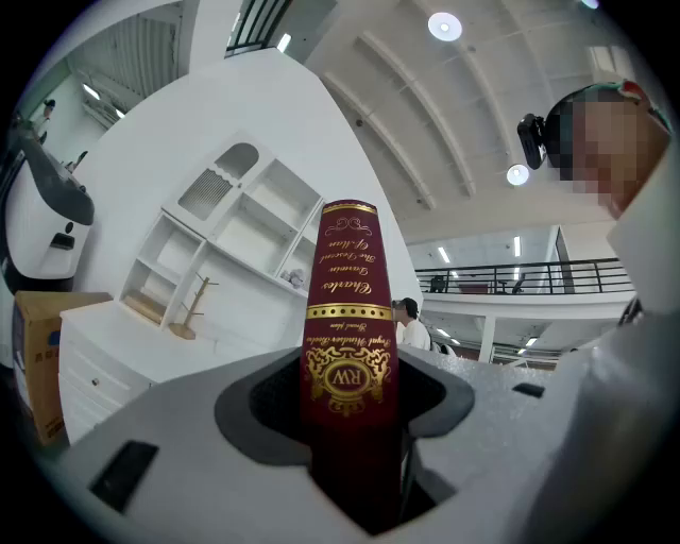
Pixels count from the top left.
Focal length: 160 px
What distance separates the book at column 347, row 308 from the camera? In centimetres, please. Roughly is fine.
9
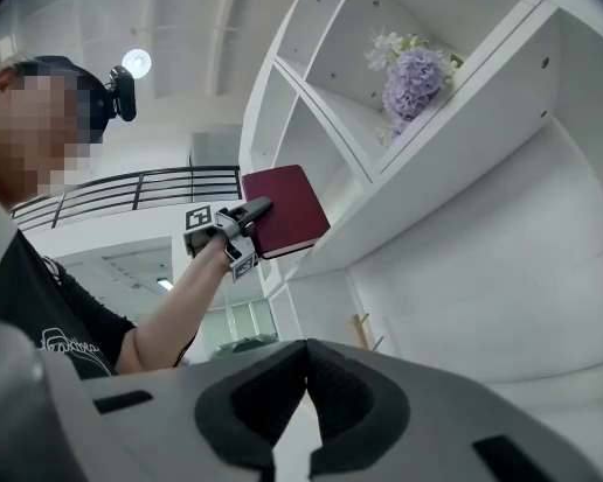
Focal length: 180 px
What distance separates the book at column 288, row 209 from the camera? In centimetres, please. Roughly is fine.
39
